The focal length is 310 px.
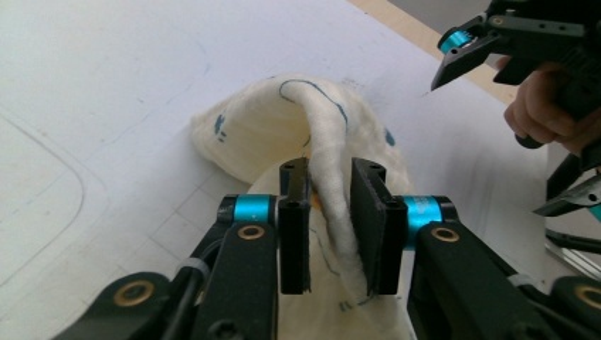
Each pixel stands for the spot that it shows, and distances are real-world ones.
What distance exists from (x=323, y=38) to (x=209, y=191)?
0.670 ft

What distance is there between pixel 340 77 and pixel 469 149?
0.14 metres

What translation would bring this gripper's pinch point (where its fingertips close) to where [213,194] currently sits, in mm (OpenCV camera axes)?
(-63, 8, 75)

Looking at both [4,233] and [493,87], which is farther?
[493,87]

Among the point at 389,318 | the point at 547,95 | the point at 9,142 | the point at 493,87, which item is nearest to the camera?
the point at 389,318

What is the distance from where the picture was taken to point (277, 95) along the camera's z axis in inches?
5.11

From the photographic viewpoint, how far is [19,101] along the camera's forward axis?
181 millimetres

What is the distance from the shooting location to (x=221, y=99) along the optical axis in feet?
0.75

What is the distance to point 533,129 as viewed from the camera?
233 mm

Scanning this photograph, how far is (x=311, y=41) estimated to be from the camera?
11.76 inches

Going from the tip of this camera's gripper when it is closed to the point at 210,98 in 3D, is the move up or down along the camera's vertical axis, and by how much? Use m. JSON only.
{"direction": "up", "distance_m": 0.060}

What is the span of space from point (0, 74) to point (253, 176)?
166 mm

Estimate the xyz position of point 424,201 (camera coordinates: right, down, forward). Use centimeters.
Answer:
(3.3, 0.8, 8.2)

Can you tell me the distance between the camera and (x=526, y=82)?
0.750 ft

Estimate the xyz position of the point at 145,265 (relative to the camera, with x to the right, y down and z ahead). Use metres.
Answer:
(-0.080, 0.049, 0.157)

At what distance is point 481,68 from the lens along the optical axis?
0.38 metres

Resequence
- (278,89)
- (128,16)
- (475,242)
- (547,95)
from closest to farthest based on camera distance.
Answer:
(475,242) < (278,89) < (547,95) < (128,16)

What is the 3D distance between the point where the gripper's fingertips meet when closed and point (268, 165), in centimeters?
6.7

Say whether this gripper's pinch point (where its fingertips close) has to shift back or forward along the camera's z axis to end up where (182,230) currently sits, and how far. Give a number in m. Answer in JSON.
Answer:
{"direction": "forward", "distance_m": 0.058}

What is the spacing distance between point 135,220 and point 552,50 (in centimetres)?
25.9

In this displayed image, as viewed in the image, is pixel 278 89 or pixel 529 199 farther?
pixel 529 199

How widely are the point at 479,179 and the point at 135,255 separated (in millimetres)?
270

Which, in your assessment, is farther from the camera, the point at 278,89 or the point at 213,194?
the point at 213,194

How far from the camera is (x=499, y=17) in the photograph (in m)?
0.18

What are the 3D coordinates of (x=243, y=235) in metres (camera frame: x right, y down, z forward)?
(-0.013, 0.015, 0.069)

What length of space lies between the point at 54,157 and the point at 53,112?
0.109 feet

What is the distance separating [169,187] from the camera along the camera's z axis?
18.2cm
